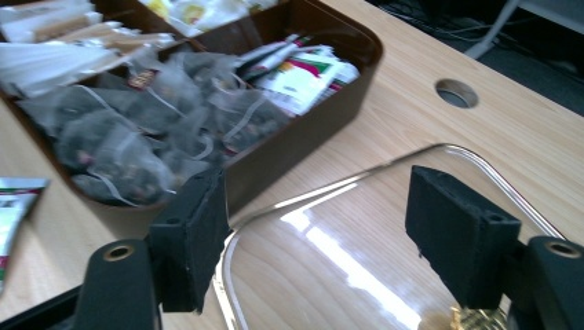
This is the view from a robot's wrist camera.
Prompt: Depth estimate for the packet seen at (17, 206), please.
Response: I'd say 191 mm.

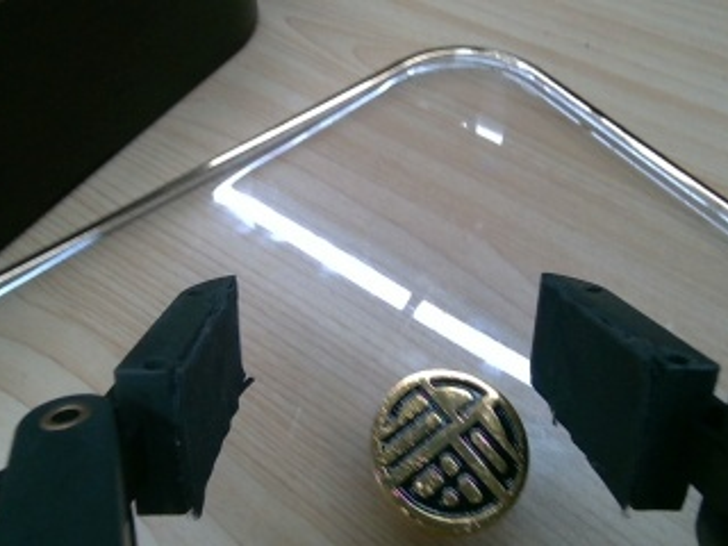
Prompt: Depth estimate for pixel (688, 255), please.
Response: I'd say 161 mm.

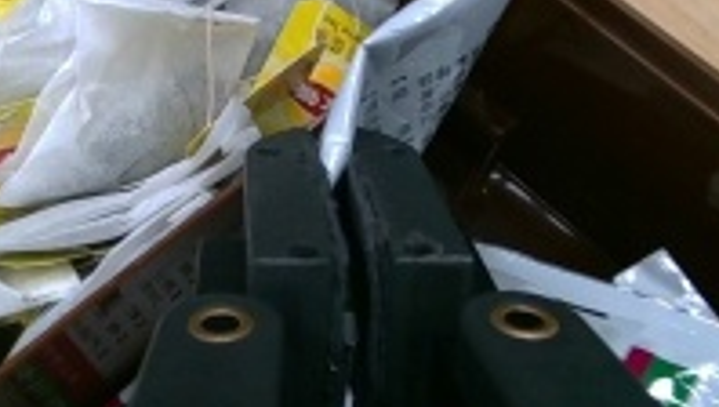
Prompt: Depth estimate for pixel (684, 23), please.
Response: I'd say 218 mm.

